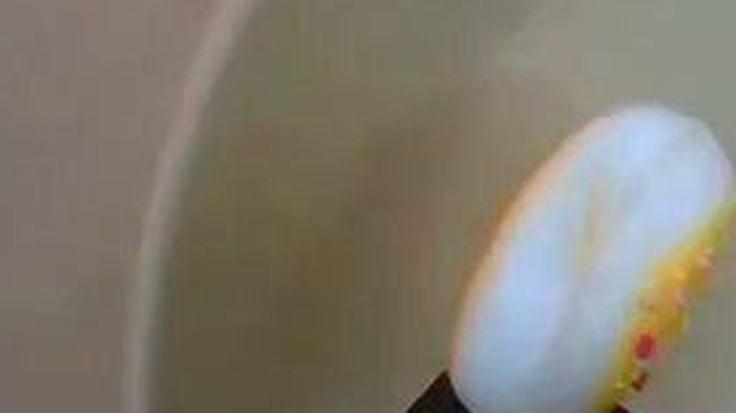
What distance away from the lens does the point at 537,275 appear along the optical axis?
3.61 inches

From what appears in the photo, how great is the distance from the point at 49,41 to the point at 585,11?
0.077 m

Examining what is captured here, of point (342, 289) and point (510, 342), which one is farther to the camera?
point (342, 289)

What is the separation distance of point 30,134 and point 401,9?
0.054m

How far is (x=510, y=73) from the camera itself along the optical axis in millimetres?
130

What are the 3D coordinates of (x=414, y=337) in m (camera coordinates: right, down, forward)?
(0.007, 0.020, 0.131)

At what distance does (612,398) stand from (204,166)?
62 millimetres

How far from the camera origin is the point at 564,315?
8.9 cm

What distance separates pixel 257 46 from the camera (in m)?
0.120

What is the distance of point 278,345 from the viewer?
0.410 ft

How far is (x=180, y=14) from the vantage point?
125mm

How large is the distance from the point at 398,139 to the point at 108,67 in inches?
1.62

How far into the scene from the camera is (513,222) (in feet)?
0.316

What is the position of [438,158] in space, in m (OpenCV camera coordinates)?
(0.011, -0.007, 0.128)

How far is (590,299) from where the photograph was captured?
0.295 feet

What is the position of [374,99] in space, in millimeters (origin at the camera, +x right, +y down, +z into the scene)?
(1, -15, 125)

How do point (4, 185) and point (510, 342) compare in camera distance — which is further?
point (4, 185)

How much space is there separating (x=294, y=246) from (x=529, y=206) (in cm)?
4.0

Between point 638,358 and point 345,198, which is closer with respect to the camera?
point 638,358

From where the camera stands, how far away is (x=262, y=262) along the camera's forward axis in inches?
4.83

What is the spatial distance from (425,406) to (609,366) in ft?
0.067
